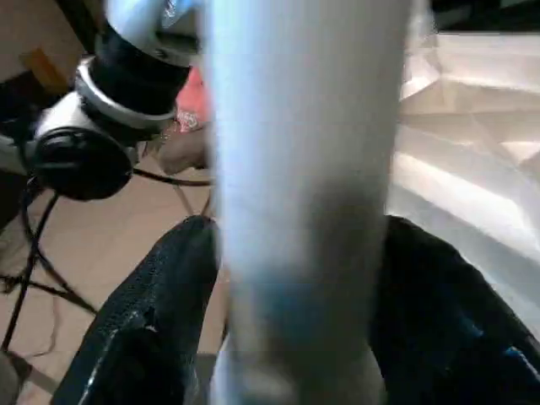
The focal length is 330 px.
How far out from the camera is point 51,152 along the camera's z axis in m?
0.245

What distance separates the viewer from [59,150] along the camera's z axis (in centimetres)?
24.3

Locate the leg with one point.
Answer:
(304, 170)

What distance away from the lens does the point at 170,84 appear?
233 millimetres

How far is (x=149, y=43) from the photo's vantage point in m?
0.206
